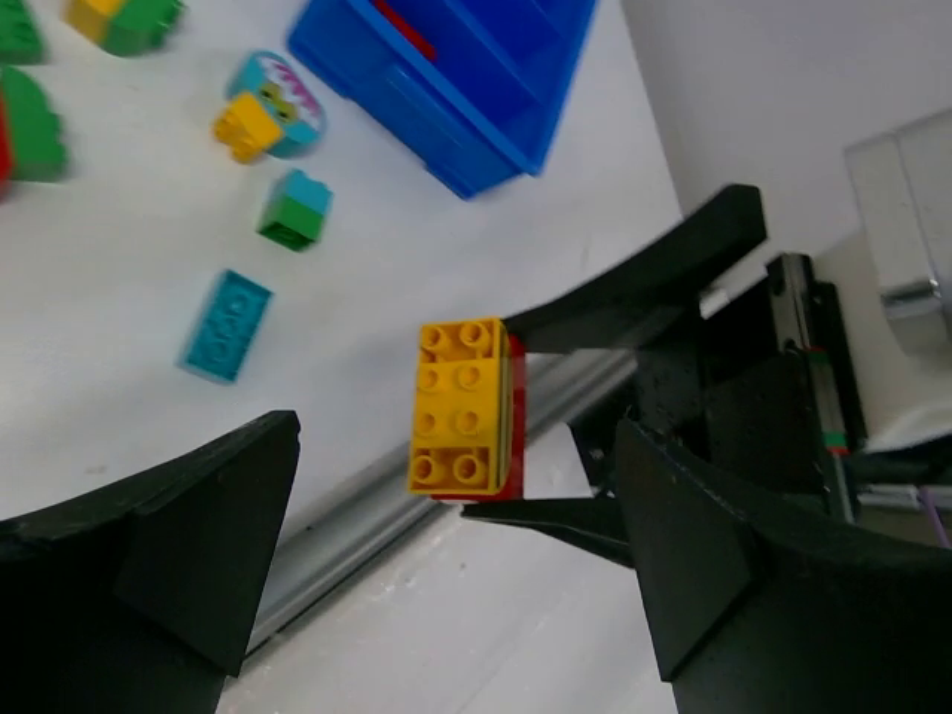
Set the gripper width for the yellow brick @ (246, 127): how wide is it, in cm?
roughly 3.2 cm
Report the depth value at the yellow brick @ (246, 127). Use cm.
roughly 35.7 cm
